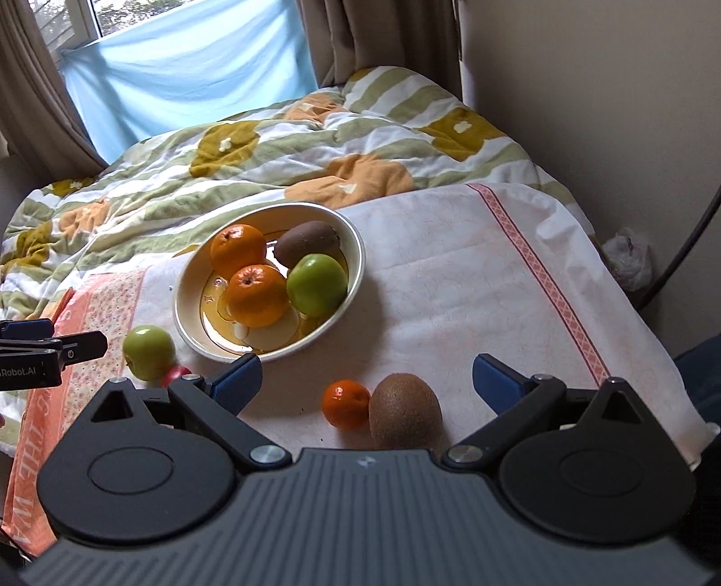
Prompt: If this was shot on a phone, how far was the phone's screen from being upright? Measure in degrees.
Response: 52

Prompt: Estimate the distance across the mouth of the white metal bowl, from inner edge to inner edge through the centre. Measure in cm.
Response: 19

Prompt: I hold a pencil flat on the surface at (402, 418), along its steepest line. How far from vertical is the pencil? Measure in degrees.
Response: 81

